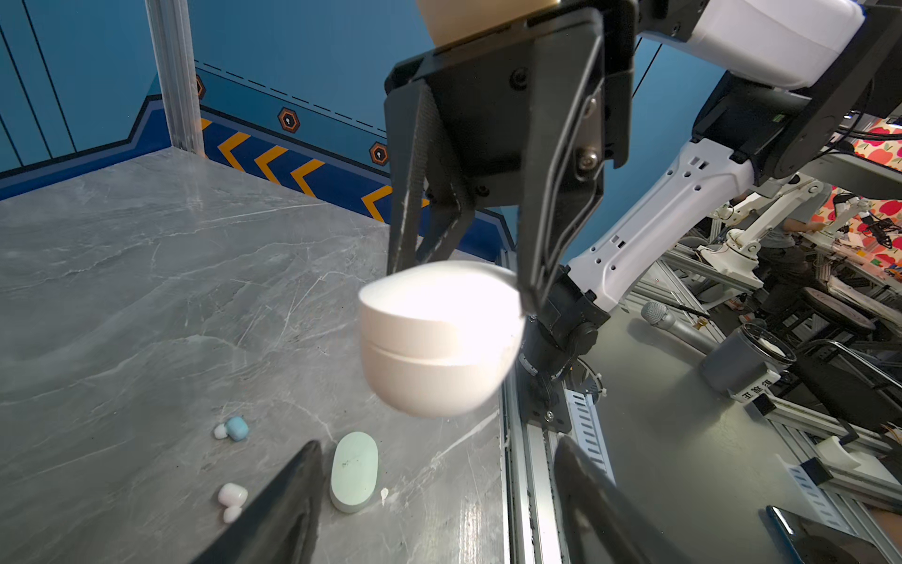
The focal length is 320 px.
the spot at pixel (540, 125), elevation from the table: 32.2 centimeters
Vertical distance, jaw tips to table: 24.2 centimeters
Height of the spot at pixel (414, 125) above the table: 30.4 centimeters
